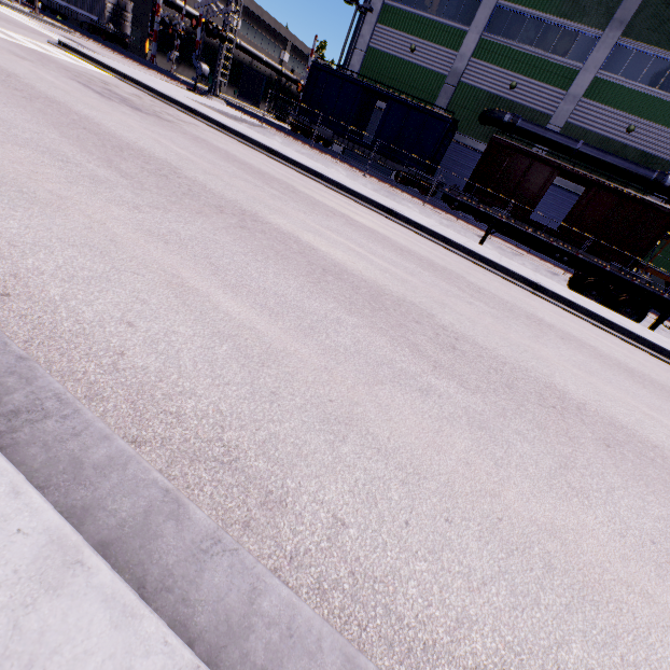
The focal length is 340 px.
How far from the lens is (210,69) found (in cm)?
4368

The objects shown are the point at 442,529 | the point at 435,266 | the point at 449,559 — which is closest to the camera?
the point at 449,559

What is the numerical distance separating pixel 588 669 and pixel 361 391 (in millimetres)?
1803

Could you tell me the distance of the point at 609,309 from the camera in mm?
11890

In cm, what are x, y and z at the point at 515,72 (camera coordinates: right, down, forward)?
(1252, -1818, 2419)

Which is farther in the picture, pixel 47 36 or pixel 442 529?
pixel 47 36

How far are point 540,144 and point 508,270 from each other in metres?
19.4

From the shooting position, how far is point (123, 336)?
2138 mm

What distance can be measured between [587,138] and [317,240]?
2749cm

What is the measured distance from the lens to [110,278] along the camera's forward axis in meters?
2.59

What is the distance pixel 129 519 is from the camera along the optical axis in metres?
1.27

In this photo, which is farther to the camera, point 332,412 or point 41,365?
point 332,412

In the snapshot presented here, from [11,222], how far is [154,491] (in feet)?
8.84

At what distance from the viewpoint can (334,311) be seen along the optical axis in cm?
366

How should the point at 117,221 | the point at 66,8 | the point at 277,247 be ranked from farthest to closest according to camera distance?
the point at 66,8 → the point at 277,247 → the point at 117,221

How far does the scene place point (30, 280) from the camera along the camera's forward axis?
7.32 ft

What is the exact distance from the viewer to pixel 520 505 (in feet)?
7.48

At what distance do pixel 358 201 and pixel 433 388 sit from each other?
9.56 metres

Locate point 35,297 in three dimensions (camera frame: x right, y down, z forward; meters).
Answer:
(-1.85, -0.23, 2.12)

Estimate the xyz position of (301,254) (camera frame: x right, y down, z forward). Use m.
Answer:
(-0.47, -1.11, 4.79)

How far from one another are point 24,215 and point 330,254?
3.54 meters

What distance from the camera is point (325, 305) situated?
12.2 feet
